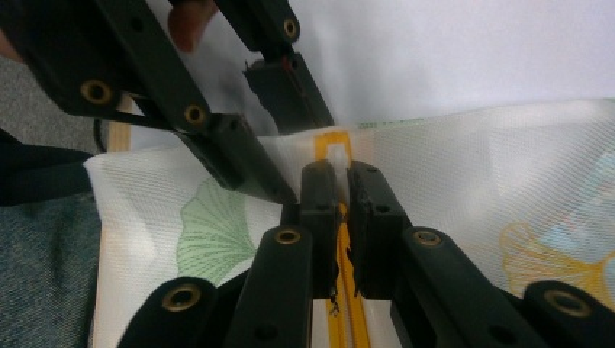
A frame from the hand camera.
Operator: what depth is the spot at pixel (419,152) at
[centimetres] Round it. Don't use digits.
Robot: Fourteen centimetres.
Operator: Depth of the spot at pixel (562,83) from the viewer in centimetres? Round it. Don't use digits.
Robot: Sixteen centimetres.
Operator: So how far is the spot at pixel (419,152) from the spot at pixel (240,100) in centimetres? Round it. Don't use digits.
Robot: Nine centimetres.
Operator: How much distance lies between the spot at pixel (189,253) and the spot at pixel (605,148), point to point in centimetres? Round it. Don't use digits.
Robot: Nineteen centimetres.
